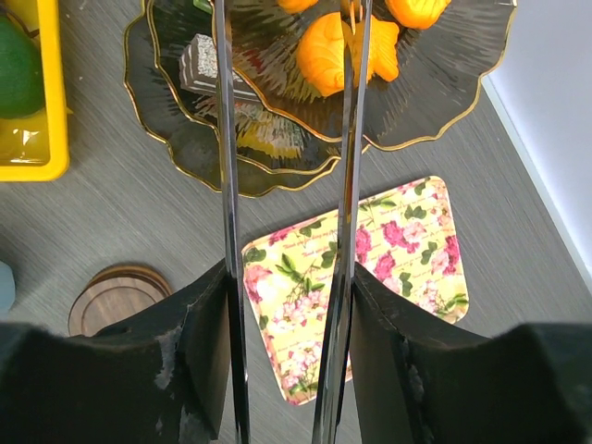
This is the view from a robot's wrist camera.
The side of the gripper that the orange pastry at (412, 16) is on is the right.
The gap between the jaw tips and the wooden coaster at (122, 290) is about 25.5 cm.
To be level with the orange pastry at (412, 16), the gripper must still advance 10.8 cm.
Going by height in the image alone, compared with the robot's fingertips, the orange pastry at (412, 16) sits higher.
